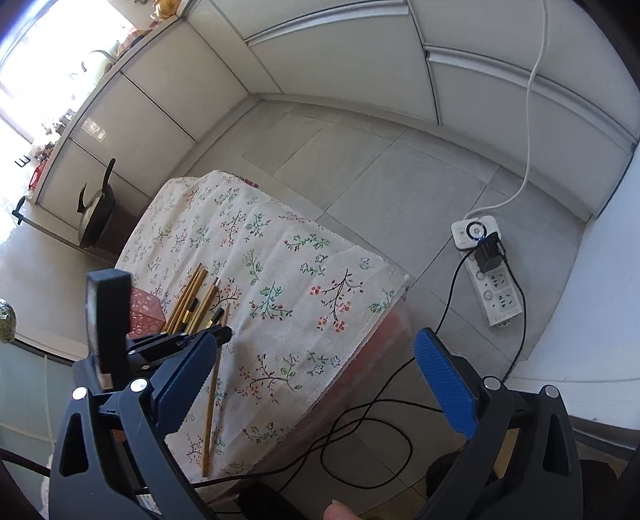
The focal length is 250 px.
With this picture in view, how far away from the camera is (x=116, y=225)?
2.770 ft

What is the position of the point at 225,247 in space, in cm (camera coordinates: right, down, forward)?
(-12.9, -2.4, 33.4)

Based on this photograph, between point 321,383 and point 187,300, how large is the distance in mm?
232

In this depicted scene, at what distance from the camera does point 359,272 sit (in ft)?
0.76

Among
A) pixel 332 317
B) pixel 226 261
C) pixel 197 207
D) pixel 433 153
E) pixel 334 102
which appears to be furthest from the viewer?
pixel 334 102

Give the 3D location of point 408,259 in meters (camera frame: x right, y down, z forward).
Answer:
(0.190, -0.010, 0.483)

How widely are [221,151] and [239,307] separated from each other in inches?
43.51

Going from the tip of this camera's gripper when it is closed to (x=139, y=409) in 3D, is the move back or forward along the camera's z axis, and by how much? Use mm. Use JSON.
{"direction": "back", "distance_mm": 80}

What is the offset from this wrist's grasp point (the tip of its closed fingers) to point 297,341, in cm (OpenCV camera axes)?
(-1.9, 3.7, 9.9)

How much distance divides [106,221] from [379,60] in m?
1.18

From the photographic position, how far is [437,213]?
489 mm

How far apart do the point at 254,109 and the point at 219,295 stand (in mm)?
1284

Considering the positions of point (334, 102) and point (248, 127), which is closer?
point (334, 102)

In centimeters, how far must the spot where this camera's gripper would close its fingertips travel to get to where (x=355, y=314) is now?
9.1

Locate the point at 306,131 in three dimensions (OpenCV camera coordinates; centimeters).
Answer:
(-3.6, -50.3, 83.1)

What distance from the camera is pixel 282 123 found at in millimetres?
939

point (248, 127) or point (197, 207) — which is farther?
point (248, 127)

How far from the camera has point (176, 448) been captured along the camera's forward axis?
9.33 inches

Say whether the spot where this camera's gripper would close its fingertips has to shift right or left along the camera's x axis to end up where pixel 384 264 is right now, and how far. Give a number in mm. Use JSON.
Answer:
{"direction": "right", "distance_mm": 69}

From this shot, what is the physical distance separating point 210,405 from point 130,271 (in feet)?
1.42

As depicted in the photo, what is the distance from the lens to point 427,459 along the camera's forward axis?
0.31 meters

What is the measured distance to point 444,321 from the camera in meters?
0.41

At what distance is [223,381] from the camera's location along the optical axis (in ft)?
0.81

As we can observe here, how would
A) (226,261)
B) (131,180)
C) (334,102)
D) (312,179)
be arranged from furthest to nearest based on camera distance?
1. (131,180)
2. (334,102)
3. (312,179)
4. (226,261)

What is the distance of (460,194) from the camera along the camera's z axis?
0.48 meters

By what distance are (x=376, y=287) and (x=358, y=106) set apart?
2.388 feet

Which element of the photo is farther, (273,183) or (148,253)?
(273,183)
